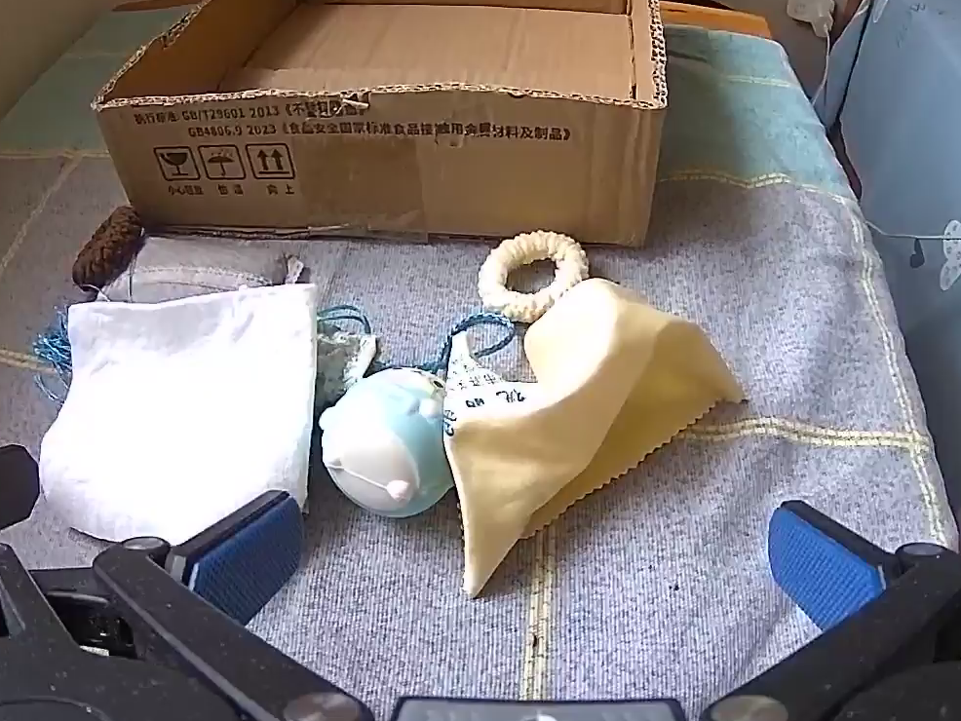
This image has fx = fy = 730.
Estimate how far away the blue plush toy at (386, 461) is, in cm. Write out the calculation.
Actual size: about 4.7 cm
Endpoints: (377, 371), (392, 518)
Size in pixels = sqrt((392 - 377)^2 + (518 - 371)^2) = 148 px
Depth = focal length * actual size / size in pixels = 730 * 4.7 / 148 = 23.2 cm
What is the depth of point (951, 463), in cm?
70.2
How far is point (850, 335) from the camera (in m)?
0.30
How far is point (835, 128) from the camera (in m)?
1.16
